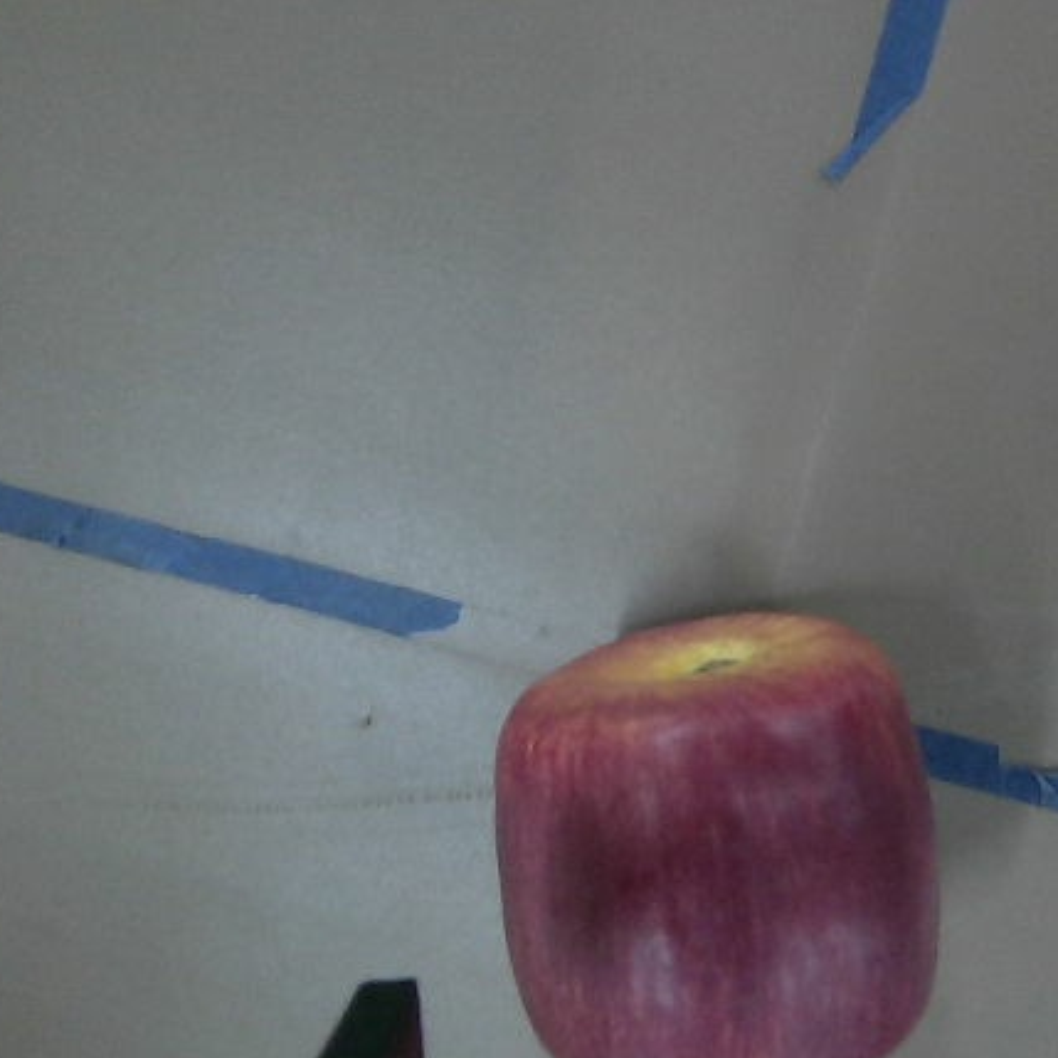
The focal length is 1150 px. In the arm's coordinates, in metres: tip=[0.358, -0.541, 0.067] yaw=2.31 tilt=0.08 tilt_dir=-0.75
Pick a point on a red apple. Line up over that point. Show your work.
Red apple: at (718, 832)
Spot straight below the gripper: (763, 998)
Gap right in the picture ≈ -0.005 m
Gap up in the picture ≈ 0.024 m
Picture right, in the arm's axes = (cos(yaw), sin(yaw)) = (cos(2.31), sin(2.31)) = (-0.674, 0.739)
Picture up, in the arm's axes = (-sin(yaw), cos(yaw)) = (-0.739, -0.674)
Move = gap right · picture right + gap up · picture up = -0.005 · (-0.674, 0.739) + 0.024 · (-0.739, -0.674) = (-0.014, -0.020) m
Goal = tip + move = (0.358, -0.541) + (-0.014, -0.020) = (0.344, -0.561) m
Length of the move = √((-0.014)² + (-0.020)²) = 0.024 m
Lined up before moving (within 0.02 m)? 0.024 ≥ 0.02, so no
